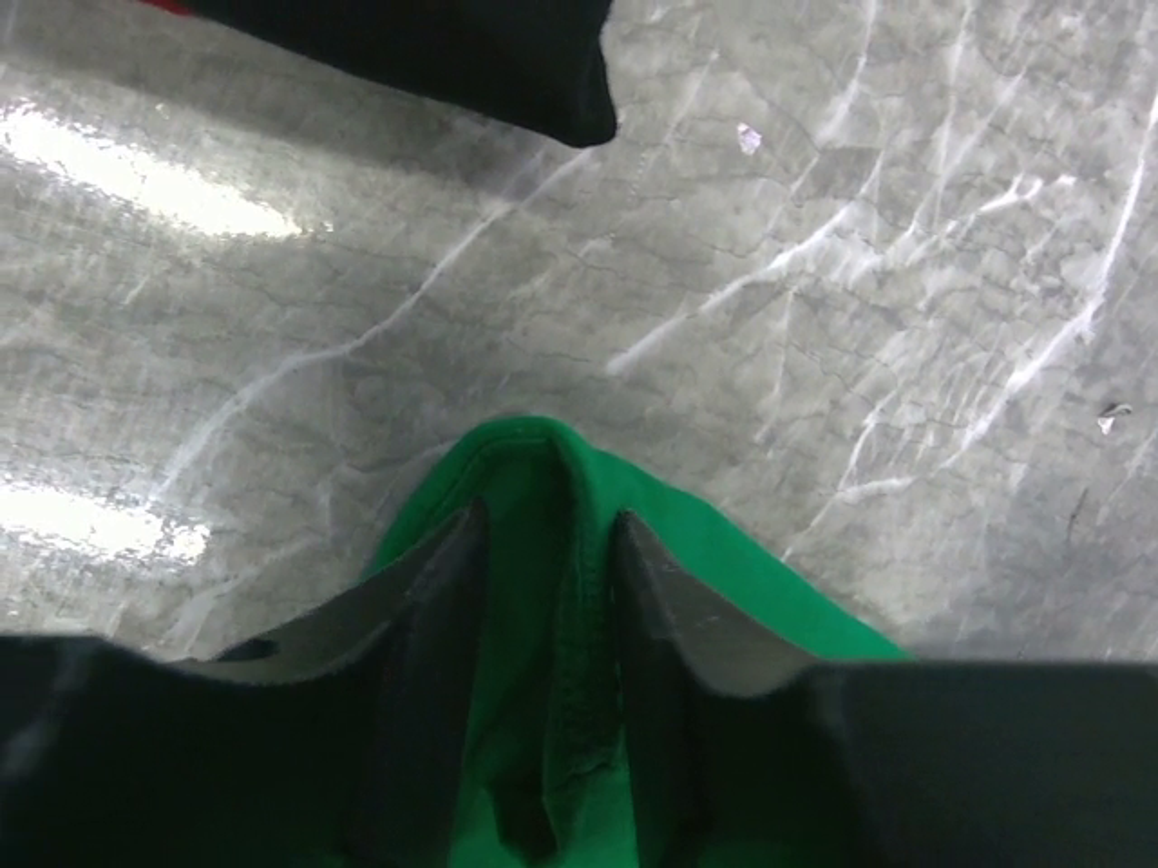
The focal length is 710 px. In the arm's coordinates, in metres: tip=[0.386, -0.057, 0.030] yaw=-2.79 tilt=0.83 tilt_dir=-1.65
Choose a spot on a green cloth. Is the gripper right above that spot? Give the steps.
Green cloth: pixel (520, 794)
Going straight down, the gripper lands at: (548, 522)
Gap right in the image ≈ -0.007 m
Gap up in the image ≈ -0.059 m
Image right, in the arm's axes = (cos(yaw), sin(yaw)) = (cos(-2.79), sin(-2.79)) = (-0.939, -0.344)
Image up, in the arm's axes = (-sin(yaw), cos(yaw)) = (0.344, -0.939)
Move = gap right × image right + gap up × image up = -0.007 × (-0.939, -0.344) + (-0.059) × (0.344, -0.939) = (-0.014, 0.058) m
Goal = tip + move = (0.386, -0.057) + (-0.014, 0.058) = (0.372, 0.001) m
Length of the move = √((-0.014)² + 0.058²) = 0.060 m
Lined up (within 0.02 m)? 0.060 ≥ 0.02, so no
